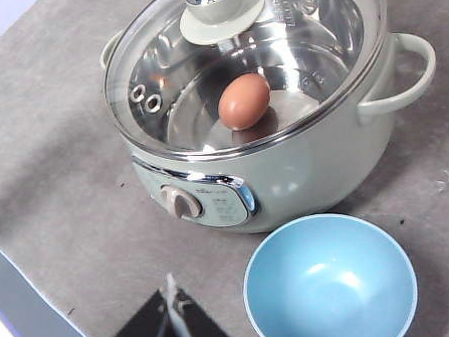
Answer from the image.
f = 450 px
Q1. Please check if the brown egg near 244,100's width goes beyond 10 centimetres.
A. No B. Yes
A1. A. No

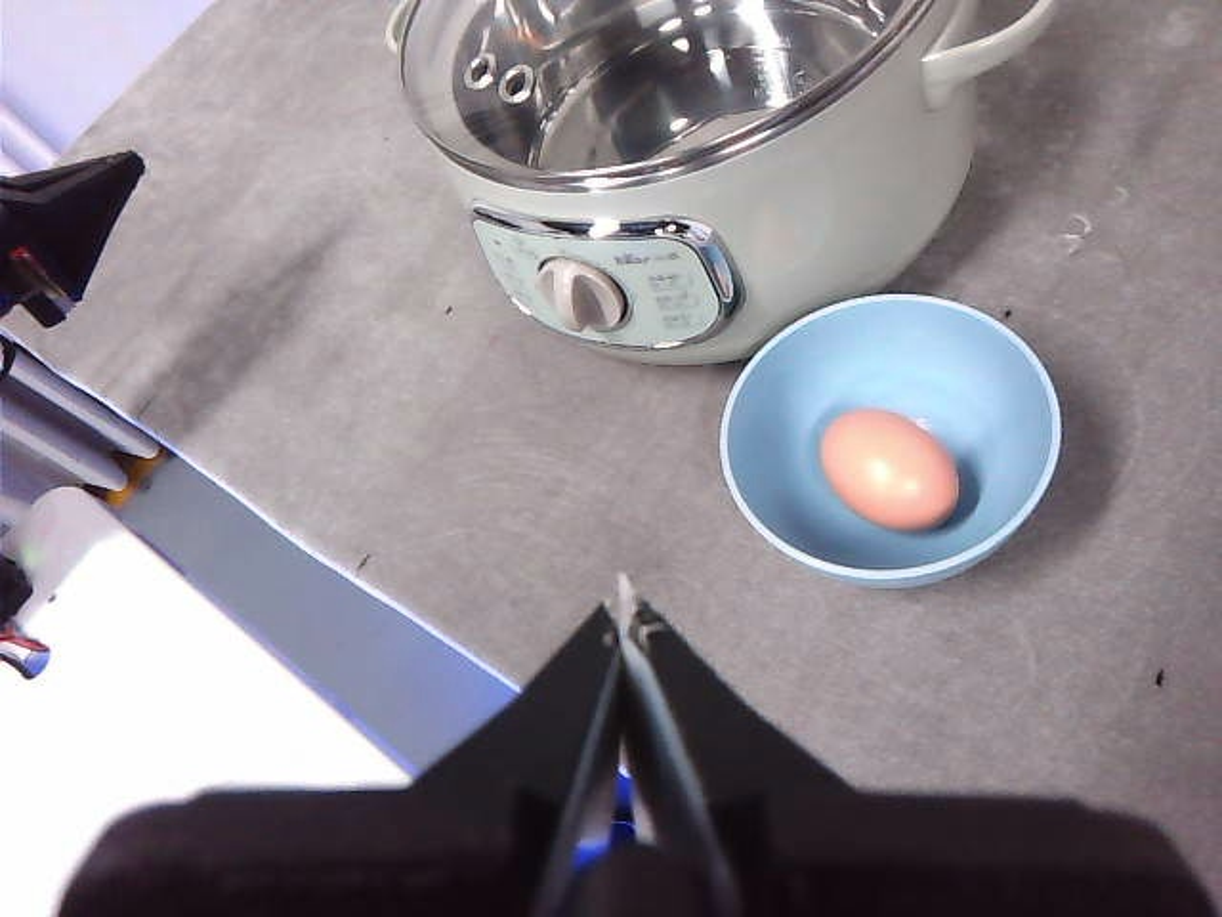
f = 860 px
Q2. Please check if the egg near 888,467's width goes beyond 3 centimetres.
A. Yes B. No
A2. A. Yes

